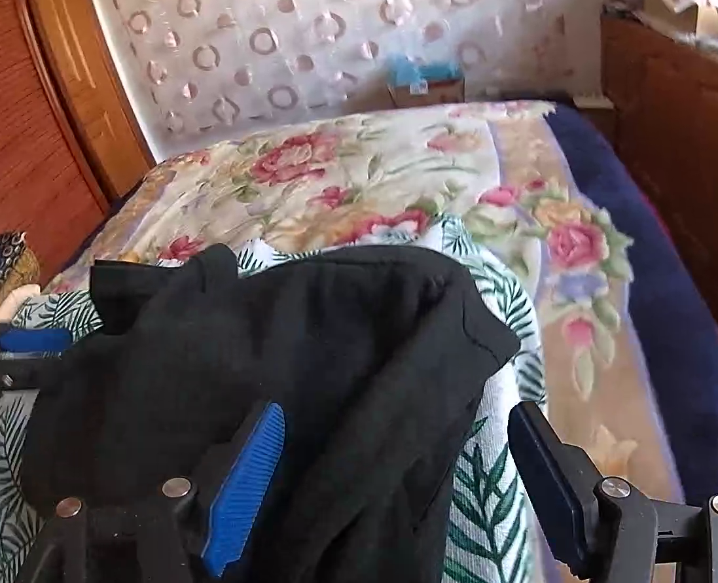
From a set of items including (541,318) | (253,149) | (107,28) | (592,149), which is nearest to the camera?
(541,318)

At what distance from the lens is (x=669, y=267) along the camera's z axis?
0.50 metres

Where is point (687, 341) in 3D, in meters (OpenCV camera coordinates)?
(0.433, 0.065, 0.402)

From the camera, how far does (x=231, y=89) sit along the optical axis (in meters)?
1.67

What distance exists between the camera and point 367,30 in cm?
143.8

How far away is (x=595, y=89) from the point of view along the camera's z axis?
142.2 cm

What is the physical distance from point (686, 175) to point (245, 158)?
4.508 ft

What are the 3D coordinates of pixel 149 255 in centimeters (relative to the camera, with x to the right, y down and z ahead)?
(-50.6, -8.7, 87.8)

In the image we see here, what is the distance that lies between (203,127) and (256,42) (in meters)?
0.55

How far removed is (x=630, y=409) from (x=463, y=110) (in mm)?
962

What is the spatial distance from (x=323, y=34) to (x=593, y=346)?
1.61 metres

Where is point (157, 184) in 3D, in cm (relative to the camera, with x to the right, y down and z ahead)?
(-65.3, -34.2, 115.2)

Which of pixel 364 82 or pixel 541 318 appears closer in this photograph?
pixel 541 318

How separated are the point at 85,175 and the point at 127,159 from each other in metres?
0.88

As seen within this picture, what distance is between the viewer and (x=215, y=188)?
104.9cm

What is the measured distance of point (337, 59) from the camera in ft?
5.07

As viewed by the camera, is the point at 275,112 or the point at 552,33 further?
the point at 275,112

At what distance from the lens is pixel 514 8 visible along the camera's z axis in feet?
4.10

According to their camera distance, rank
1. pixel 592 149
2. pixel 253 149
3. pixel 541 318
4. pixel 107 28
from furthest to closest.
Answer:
pixel 107 28 → pixel 253 149 → pixel 592 149 → pixel 541 318

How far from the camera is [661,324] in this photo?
43.5 cm

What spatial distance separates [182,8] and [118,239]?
3.965 feet

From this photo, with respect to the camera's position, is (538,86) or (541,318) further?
(538,86)

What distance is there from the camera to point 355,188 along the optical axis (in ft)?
2.81
